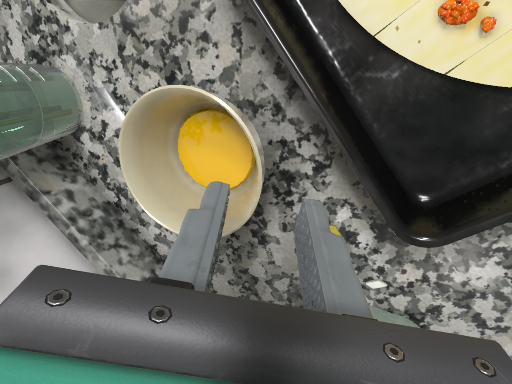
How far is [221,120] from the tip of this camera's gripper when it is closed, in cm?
10.1

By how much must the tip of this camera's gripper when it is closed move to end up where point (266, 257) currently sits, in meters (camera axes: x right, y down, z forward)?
(0.006, 0.050, 0.128)

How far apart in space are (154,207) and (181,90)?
9.1 cm

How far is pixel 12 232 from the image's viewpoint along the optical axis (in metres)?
0.267

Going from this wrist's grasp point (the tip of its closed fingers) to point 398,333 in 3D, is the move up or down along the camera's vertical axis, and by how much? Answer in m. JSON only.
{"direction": "down", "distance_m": 0.025}

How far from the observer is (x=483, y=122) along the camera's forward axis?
0.200 m

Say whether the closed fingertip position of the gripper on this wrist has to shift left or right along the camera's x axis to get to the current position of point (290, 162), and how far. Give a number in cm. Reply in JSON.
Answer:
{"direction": "right", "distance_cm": 2.3}

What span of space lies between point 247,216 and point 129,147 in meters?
0.097

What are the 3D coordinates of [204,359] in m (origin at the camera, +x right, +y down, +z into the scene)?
(-0.010, 0.031, 0.061)

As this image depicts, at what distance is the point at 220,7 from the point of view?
0.227 metres

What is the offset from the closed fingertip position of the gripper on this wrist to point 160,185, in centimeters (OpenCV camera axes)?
(-7.7, -1.3, 9.0)

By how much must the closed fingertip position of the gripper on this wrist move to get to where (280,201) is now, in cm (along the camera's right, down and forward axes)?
(1.6, 0.0, 10.3)

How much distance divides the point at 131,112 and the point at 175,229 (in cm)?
8.5

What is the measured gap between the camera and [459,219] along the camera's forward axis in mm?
202

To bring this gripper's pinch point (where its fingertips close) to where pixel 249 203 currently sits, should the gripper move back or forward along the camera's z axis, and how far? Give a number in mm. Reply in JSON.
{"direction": "forward", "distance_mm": 61}

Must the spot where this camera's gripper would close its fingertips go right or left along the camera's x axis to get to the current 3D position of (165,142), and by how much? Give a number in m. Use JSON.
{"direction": "left", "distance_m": 0.074}

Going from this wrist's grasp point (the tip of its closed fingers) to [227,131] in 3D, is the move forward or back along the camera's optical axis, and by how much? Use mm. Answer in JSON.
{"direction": "forward", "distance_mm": 78}

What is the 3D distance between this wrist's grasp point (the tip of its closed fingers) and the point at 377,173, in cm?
8.8

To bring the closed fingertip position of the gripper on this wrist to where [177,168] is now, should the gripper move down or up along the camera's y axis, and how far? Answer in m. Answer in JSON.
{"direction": "up", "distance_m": 0.027}

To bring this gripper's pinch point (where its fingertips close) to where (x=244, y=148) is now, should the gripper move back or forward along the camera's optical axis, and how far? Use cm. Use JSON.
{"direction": "forward", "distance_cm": 7.9}
